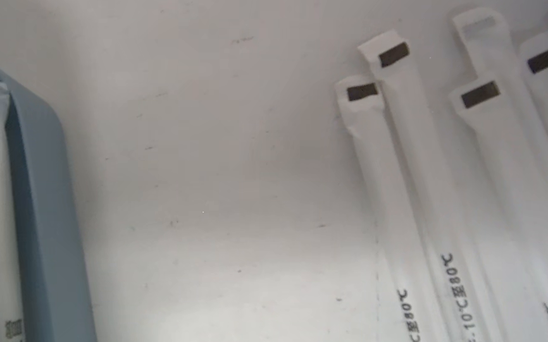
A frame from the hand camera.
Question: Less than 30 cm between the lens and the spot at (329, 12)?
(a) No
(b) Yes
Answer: b

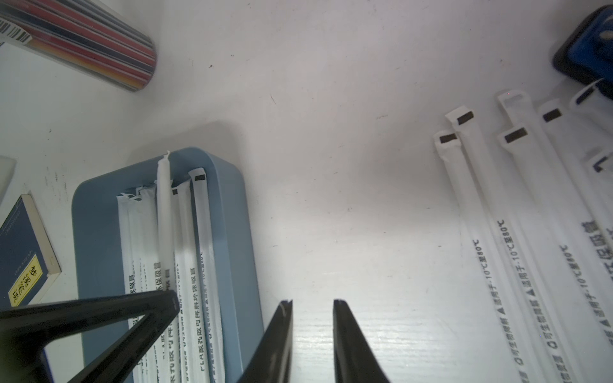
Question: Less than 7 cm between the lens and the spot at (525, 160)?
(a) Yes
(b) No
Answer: b

